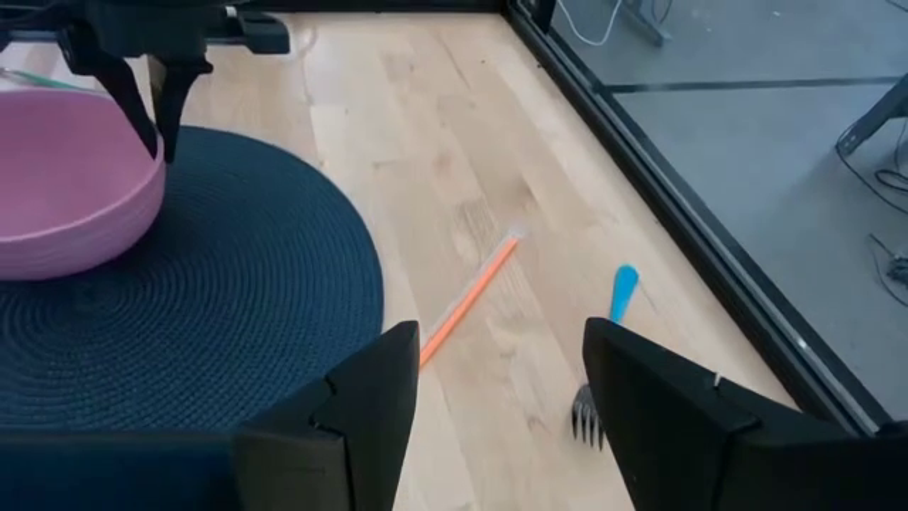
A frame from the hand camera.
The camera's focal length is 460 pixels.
Question: Q: how far are the fingertips from the orange straw located at x=468, y=300?
Answer: About 0.245 m straight-line.

